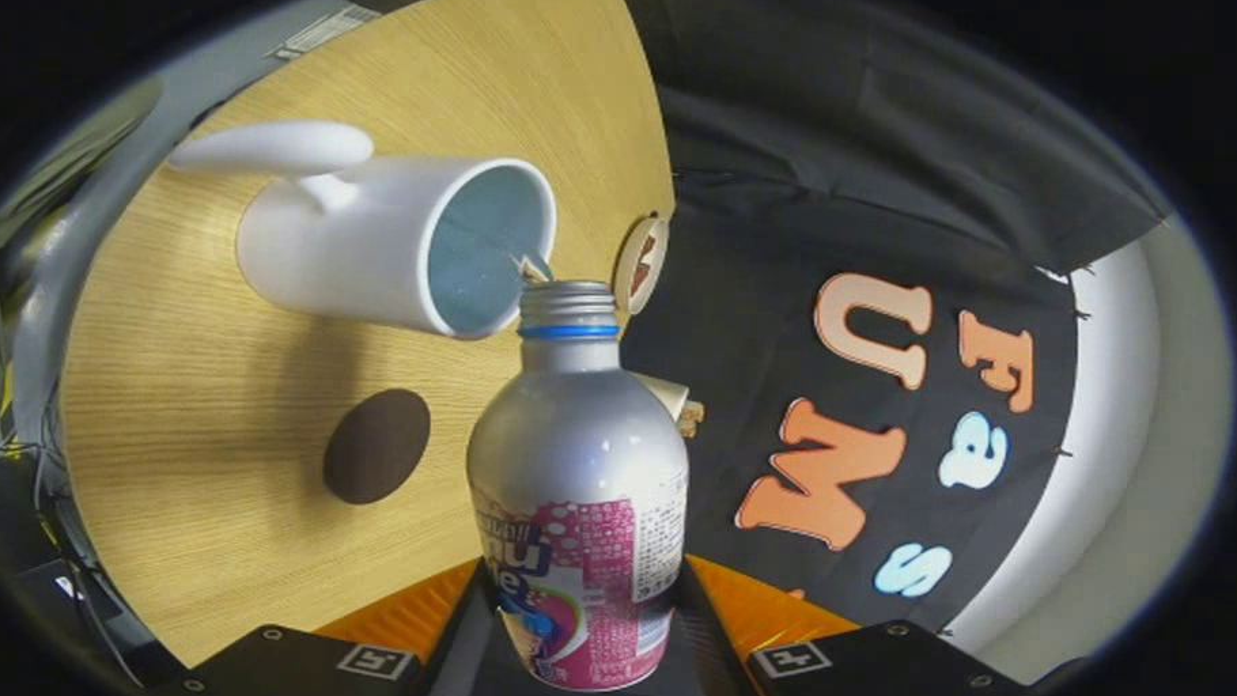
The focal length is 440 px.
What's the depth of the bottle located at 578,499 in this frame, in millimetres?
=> 107 mm
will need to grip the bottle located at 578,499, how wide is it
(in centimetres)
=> 6.2 cm
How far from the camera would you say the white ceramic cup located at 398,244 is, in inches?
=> 4.5 in
